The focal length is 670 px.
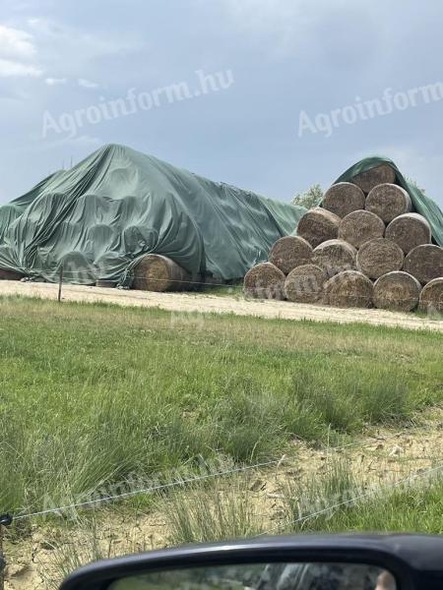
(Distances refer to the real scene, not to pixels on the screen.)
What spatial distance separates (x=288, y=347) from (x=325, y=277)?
10759 millimetres

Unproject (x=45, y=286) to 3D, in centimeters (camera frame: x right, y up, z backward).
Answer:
(-580, 28, -2217)

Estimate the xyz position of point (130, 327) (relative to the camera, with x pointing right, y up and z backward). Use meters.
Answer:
(-1.44, -0.52, -10.65)

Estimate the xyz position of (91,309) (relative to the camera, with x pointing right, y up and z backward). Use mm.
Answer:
(-2686, -294, -13828)

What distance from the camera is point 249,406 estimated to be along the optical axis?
525cm

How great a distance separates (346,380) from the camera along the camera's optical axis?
6.60 metres

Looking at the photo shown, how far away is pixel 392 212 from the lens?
2017 centimetres

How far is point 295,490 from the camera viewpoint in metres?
3.73

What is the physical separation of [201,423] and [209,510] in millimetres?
2098

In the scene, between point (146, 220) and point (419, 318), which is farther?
point (146, 220)

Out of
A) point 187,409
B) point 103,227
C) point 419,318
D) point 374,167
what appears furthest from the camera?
point 103,227

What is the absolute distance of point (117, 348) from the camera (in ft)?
26.5

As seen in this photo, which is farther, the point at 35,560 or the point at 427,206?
the point at 427,206

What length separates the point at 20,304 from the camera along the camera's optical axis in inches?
542

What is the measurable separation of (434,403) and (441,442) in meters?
1.39

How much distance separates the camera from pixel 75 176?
28.0 metres

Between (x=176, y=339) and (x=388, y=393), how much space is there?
3.87m

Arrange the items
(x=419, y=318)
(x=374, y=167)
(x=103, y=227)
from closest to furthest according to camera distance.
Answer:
(x=419, y=318)
(x=374, y=167)
(x=103, y=227)

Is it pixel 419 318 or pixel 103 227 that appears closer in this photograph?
pixel 419 318

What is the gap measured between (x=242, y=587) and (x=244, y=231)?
103 feet

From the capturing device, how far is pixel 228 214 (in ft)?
105

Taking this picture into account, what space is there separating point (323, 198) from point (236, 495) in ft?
62.3

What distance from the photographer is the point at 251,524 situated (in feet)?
10.4
